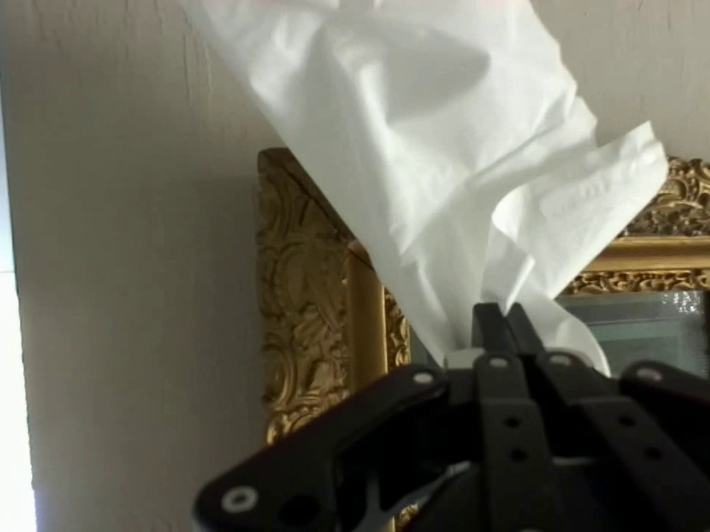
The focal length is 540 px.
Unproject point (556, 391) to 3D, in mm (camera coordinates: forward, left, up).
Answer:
(111, -43, -27)

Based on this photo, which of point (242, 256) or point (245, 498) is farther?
point (242, 256)

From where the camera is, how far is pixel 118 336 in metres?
0.24

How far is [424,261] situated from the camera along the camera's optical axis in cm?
15.8

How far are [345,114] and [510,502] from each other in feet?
0.39

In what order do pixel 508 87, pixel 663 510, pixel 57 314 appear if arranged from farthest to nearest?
pixel 57 314 → pixel 508 87 → pixel 663 510

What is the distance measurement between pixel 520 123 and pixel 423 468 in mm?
104

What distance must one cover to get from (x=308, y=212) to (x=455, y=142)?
6.5 cm

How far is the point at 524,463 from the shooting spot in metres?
0.08

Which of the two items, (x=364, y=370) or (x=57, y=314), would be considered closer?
(x=364, y=370)

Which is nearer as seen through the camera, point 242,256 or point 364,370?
point 364,370

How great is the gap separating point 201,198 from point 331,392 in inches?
4.31

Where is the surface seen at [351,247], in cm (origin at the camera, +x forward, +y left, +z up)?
(20.4, 0.1, 0.7)

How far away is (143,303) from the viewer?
0.796 ft

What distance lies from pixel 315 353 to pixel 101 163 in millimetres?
130

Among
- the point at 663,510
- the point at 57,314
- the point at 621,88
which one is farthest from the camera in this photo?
the point at 621,88

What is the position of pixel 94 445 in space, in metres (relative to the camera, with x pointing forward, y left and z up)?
(0.237, 0.108, -0.075)

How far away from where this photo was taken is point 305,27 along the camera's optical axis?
15.9 cm

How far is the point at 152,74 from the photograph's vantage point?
0.25 metres

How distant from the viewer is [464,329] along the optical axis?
0.521 ft

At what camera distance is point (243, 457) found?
243 millimetres

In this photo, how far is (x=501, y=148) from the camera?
0.16m

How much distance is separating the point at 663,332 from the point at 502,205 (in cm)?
16.9
